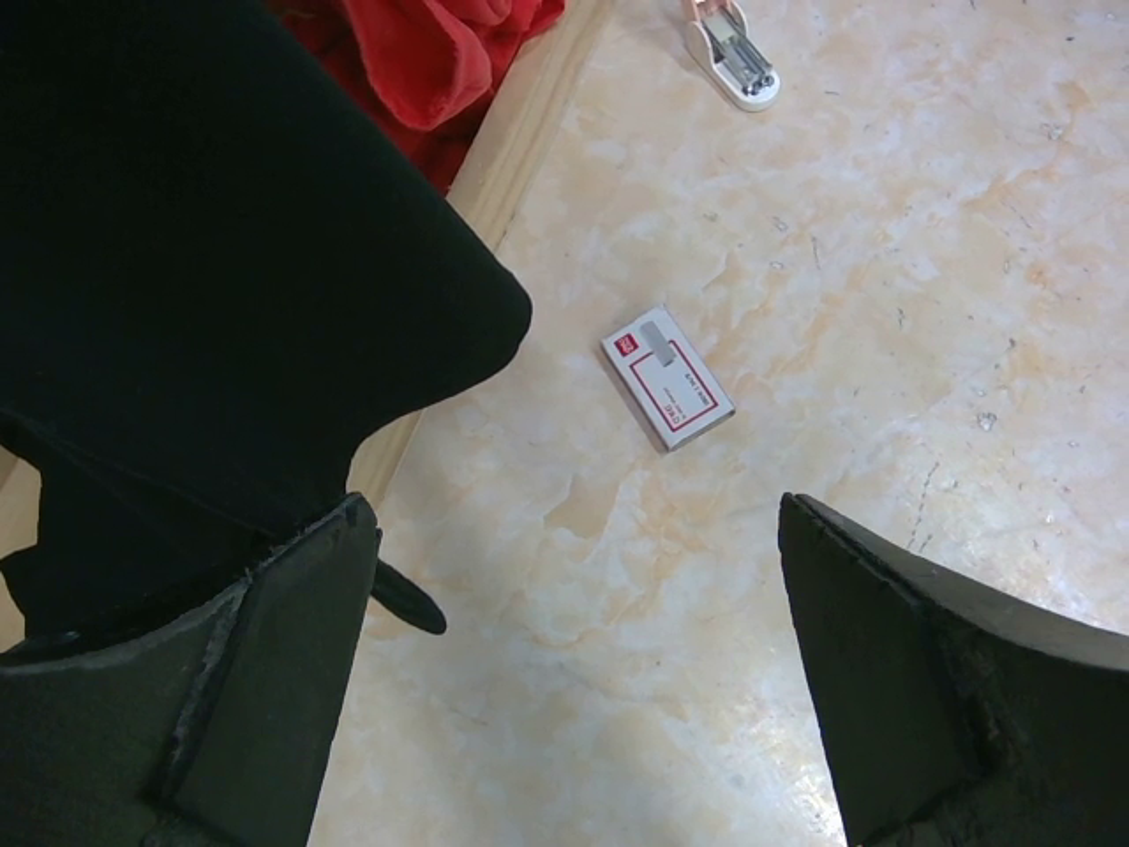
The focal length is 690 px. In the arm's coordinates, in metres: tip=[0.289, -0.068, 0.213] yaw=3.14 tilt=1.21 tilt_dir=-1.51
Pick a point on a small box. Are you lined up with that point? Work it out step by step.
Small box: at (653, 357)
Spot straight below the gripper: (656, 594)
Gap right in the picture ≈ 0.005 m
Gap up in the picture ≈ 0.116 m
Picture right, in the arm's axes = (cos(yaw), sin(yaw)) = (cos(3.14), sin(3.14)) = (-1.000, 0.002)
Picture up, in the arm's axes = (-sin(yaw), cos(yaw)) = (-0.002, -1.000)
Move = gap right · picture right + gap up · picture up = 0.005 · (-1.000, 0.002) + 0.116 · (-0.002, -1.000) = (-0.005, -0.116) m
New position = tip + move = (0.289, -0.068) + (-0.005, -0.116) = (0.284, -0.184) m
Distance to move = √((-0.005)² + (-0.116)²) = 0.116 m
Lined up (within 0.02 m)? 0.116 ≥ 0.02, so no
